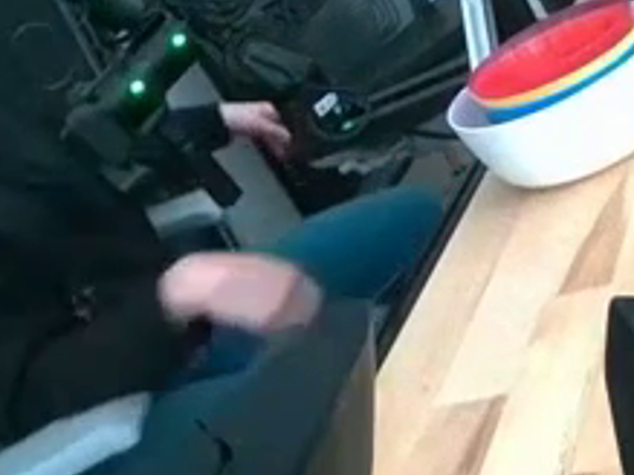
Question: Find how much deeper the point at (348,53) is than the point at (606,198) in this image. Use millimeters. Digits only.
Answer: 2347

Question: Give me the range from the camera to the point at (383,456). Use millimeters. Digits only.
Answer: 463

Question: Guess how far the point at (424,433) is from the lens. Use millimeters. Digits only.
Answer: 459

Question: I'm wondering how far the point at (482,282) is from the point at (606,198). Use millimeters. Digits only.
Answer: 90

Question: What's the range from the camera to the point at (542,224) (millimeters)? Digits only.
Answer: 566

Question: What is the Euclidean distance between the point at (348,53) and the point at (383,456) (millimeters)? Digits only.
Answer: 2523

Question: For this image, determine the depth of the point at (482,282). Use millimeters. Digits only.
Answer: 550

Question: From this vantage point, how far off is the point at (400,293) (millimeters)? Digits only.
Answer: 598

